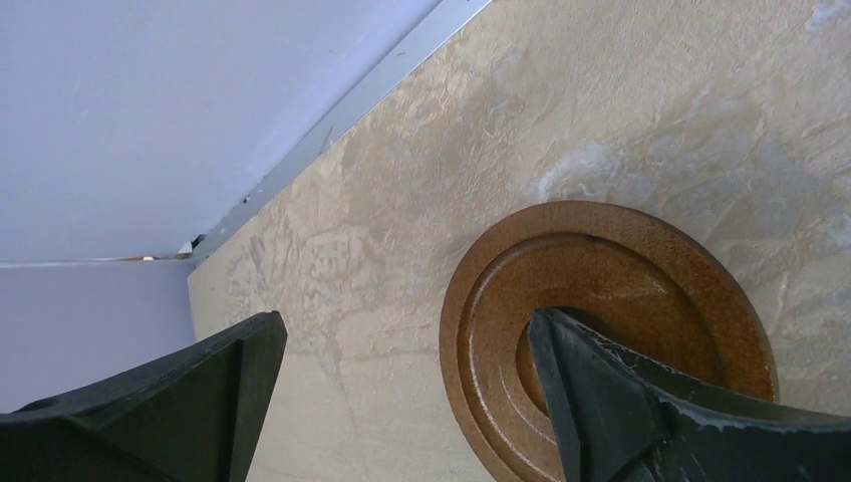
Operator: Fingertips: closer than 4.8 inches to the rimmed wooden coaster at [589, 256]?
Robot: Yes.
